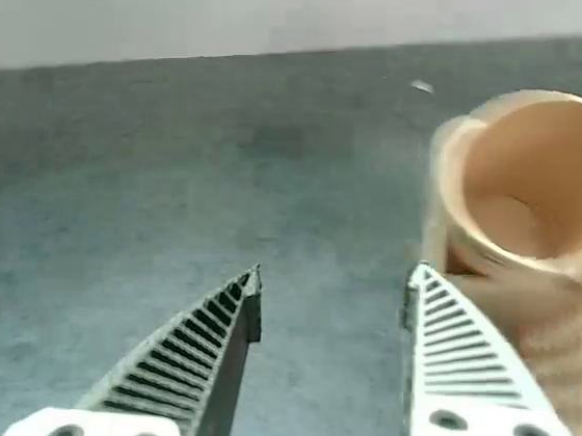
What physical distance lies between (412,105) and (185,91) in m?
0.210

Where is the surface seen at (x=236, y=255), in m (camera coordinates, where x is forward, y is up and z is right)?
(0.377, -0.030, -0.044)

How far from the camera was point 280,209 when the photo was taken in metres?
0.388

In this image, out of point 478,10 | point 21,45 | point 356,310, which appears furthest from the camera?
point 21,45

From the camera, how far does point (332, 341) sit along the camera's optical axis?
346mm

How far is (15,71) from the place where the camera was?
1.553 feet

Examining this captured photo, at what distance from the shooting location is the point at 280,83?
437 mm

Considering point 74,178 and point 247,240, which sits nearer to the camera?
point 247,240

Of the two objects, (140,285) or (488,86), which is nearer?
(140,285)

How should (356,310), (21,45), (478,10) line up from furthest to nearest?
(21,45)
(478,10)
(356,310)

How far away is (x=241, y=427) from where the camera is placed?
1.081 ft

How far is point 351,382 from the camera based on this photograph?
0.334 metres

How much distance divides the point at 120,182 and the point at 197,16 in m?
0.161

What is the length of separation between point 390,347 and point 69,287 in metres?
0.256

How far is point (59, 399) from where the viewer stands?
1.142ft

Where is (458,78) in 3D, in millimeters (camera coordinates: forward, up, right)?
(420, 125, 150)

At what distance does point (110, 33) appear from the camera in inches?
16.88

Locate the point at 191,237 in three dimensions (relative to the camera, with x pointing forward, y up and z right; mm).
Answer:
(386, -16, -82)

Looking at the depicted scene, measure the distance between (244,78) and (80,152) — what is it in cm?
16.6

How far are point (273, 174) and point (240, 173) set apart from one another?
0.029 metres

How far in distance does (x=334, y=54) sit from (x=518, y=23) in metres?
0.162

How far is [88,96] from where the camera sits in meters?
0.452
